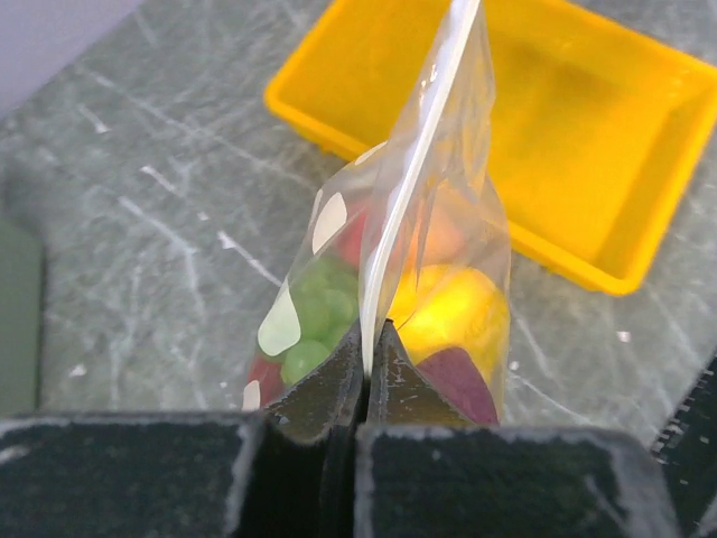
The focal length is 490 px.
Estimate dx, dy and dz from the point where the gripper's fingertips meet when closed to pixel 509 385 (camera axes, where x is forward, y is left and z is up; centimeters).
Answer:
(27.7, -13.0, -8.6)

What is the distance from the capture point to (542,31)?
491 mm

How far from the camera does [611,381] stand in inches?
16.46

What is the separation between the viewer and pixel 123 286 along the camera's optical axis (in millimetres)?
482

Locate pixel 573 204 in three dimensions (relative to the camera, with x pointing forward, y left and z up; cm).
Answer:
(46.5, -21.3, 6.4)

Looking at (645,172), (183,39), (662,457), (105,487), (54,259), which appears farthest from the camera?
(183,39)

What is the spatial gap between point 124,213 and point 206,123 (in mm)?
124

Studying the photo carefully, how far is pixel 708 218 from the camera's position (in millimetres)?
451

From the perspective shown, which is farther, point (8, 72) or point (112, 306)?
point (8, 72)

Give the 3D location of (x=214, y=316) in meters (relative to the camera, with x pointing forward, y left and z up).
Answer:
(0.466, 0.135, -0.045)

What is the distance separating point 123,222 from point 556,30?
1.573 feet

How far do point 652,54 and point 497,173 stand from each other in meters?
0.18

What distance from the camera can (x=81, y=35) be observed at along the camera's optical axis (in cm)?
55.2

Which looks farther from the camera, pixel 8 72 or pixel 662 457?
pixel 8 72

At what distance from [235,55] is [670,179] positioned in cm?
46.2

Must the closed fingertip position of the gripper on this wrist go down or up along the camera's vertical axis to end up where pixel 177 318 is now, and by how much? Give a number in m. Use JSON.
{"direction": "down", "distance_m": 0.029}

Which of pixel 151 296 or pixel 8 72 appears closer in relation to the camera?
pixel 151 296

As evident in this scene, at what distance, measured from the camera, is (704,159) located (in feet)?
1.53

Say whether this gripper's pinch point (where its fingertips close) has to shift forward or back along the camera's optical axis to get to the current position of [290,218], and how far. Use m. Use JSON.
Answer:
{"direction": "forward", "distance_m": 0.338}

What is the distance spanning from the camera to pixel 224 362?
45.4 centimetres

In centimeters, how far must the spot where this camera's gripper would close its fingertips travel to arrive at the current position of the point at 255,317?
33.1

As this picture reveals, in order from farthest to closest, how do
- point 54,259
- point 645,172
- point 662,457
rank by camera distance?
1. point 54,259
2. point 645,172
3. point 662,457

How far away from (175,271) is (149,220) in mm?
63

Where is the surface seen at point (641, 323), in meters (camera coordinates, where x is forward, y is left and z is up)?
(0.430, -0.264, -0.051)

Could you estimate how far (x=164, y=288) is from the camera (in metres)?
0.48

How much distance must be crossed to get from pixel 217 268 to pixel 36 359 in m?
0.18

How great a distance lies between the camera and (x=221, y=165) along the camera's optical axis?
20.06 inches
